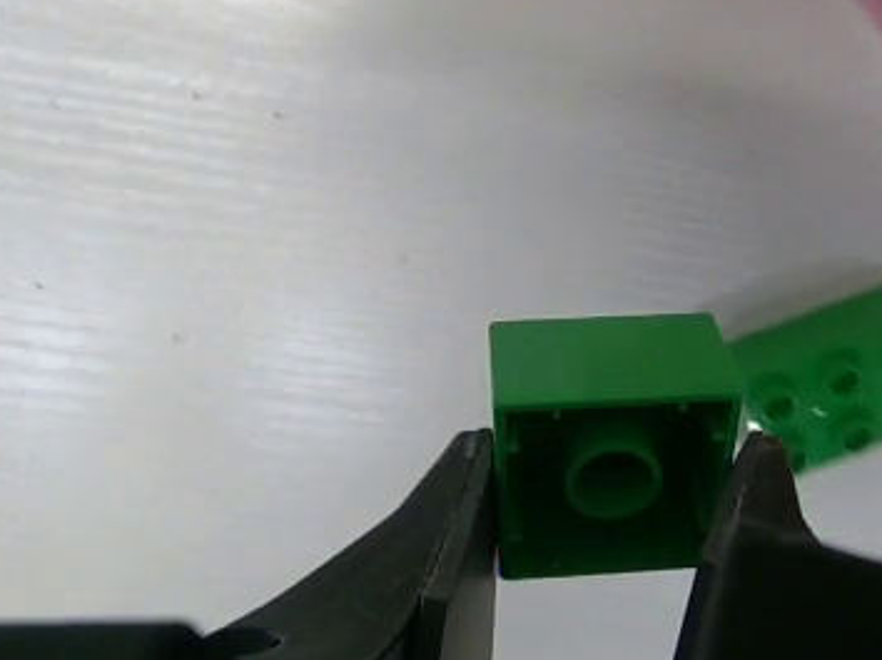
<question>Suppose you trimmed away the left half of the picture. Would most of the green lego seen at column 619, row 409 remain?</question>
<answer>yes</answer>
<question>Swinging the camera right or left would put the green lego seen at column 619, row 409 farther from the centre of view. Which is it?</question>
<answer>left</answer>
